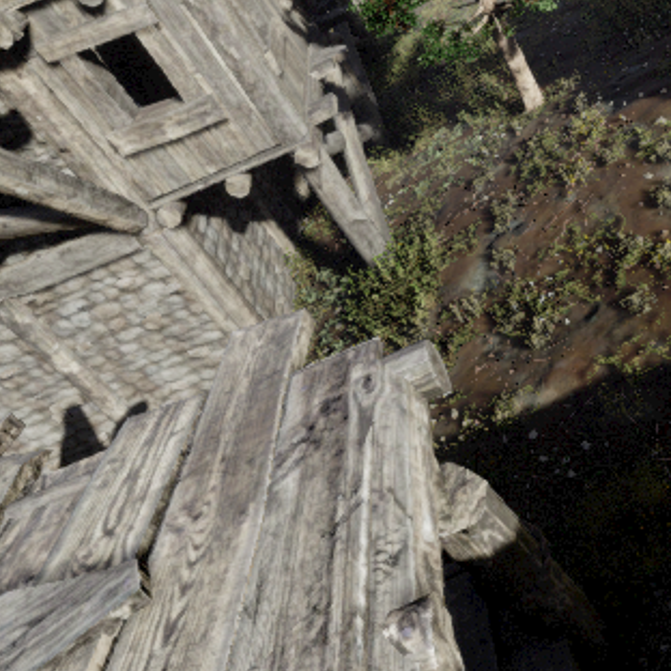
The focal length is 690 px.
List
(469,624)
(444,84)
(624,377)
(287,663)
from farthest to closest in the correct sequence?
(444,84), (624,377), (469,624), (287,663)

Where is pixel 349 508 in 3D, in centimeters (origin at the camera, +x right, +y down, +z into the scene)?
(7, 62, 267)

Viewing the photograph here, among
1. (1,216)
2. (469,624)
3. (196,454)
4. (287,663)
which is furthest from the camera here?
(1,216)

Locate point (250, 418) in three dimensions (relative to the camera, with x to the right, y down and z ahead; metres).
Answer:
(-0.37, 0.37, 3.49)

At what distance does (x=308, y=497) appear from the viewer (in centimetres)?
284

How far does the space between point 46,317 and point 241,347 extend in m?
7.19

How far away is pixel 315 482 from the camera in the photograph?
289 centimetres

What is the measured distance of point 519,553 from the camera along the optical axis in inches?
155

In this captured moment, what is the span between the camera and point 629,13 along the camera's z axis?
10682 millimetres

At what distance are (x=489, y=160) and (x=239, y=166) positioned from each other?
14.5 ft

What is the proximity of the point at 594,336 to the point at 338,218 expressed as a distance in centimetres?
395

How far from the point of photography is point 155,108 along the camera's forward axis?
8.71 meters

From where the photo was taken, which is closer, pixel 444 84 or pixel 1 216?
pixel 1 216

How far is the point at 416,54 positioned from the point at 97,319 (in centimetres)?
938

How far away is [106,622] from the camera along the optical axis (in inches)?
108

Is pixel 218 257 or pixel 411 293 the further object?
pixel 218 257

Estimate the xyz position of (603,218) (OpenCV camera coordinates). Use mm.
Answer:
(3386, -1479, 8157)

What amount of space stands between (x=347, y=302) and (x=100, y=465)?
685 centimetres

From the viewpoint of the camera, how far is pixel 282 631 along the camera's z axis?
240cm

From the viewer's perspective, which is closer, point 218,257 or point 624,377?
point 624,377

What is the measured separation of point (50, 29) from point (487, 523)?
7277mm

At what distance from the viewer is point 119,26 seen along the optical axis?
305 inches

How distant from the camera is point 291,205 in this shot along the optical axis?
1406 centimetres
